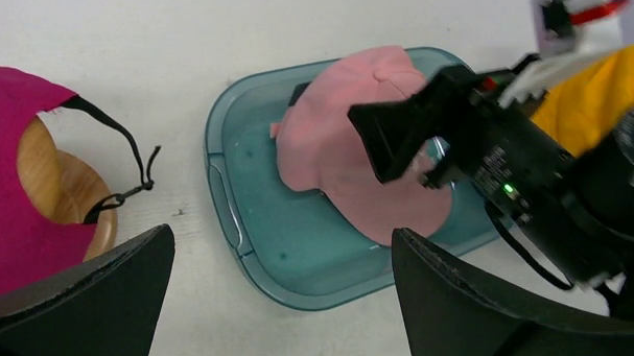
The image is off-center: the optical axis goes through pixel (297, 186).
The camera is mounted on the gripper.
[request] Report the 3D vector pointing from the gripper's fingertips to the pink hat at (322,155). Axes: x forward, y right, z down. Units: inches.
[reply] (10.5, 1.2, -1.9)
